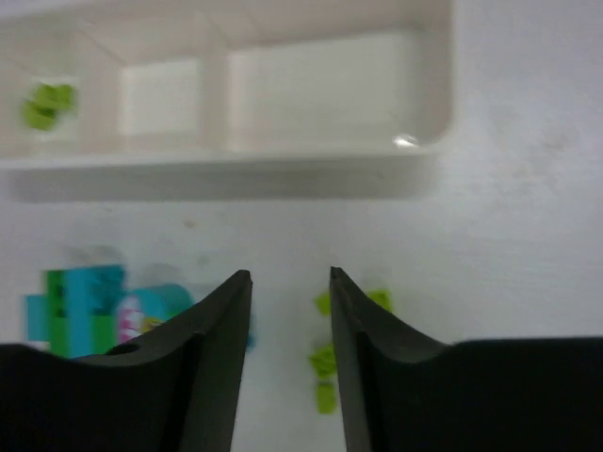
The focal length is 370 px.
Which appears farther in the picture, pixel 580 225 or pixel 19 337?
pixel 19 337

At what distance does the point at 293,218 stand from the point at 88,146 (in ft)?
0.504

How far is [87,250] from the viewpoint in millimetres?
265

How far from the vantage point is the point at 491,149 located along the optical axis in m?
0.196

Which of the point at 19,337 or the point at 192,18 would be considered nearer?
the point at 192,18

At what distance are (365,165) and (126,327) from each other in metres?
0.169

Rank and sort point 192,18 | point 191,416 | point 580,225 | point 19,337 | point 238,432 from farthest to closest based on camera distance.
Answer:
point 19,337
point 238,432
point 192,18
point 580,225
point 191,416

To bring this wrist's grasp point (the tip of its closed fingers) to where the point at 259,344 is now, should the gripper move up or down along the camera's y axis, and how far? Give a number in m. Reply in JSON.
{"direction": "down", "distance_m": 0.052}

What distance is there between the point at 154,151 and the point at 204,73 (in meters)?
0.061

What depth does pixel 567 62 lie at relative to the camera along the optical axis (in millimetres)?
187

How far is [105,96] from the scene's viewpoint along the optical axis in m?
0.256

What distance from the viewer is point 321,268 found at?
220 millimetres

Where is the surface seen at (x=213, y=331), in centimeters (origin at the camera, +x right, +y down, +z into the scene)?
(-2.1, 2.4, 8.7)

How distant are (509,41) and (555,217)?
0.095m

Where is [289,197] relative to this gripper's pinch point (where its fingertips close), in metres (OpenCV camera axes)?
(-0.003, -0.038, 0.076)

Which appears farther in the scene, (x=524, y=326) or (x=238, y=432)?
(x=238, y=432)

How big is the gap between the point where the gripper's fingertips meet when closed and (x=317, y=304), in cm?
7.7

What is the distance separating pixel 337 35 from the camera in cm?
21.6

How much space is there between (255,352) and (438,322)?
110 millimetres

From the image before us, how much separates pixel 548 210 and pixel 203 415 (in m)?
0.190

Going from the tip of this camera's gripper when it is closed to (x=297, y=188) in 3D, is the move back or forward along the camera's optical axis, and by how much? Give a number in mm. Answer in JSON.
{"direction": "forward", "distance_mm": 75}

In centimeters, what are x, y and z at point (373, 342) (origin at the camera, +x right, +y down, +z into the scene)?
(1.5, 2.4, 7.7)

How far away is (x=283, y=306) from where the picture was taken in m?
0.226

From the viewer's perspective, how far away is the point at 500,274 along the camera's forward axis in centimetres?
19.4

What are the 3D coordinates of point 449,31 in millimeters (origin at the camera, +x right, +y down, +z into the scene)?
(80, -108, 201)

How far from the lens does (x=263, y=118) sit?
228 millimetres

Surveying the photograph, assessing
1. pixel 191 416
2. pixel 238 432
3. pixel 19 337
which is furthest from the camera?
pixel 19 337
